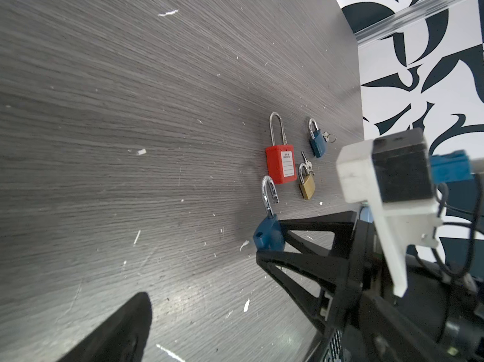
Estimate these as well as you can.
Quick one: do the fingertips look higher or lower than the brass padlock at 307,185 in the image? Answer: Lower
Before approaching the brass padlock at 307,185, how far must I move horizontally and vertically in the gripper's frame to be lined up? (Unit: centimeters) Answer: 9.2 centimeters to the right and 6.9 centimeters down
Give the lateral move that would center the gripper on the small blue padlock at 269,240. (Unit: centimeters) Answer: 1.8 centimeters to the right
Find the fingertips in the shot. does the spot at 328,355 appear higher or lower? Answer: Lower
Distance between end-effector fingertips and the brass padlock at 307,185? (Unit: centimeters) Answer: Approx. 26.8 centimeters
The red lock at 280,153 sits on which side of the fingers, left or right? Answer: Right
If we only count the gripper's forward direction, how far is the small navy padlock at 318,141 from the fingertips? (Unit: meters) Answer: Approx. 0.307 meters
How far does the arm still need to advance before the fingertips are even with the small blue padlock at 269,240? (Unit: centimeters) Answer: Approx. 9.4 centimeters
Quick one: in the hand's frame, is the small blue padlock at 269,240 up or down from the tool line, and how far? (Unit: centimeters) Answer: 4.5 centimeters down
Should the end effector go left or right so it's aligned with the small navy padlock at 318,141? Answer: Right
